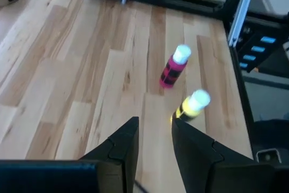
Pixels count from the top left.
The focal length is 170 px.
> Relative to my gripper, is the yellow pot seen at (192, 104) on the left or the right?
Right for the yellow pot seen at (192, 104).
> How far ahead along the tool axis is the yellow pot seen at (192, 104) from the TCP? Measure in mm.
Still 150 mm.
